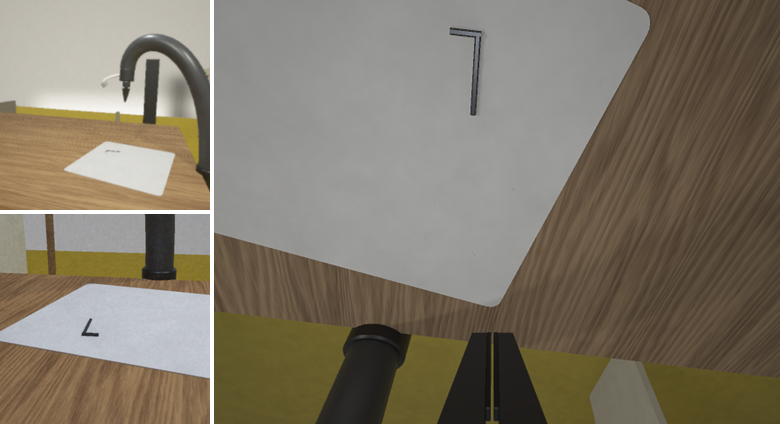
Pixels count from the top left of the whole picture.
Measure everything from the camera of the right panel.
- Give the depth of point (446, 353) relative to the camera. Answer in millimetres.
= 1499
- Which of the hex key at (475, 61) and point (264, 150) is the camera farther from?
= point (264, 150)
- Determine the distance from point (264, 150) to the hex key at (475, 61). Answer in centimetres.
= 23.3
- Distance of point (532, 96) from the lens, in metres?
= 0.297
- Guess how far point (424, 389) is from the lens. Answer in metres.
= 1.650
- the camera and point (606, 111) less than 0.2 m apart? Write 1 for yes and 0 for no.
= 0
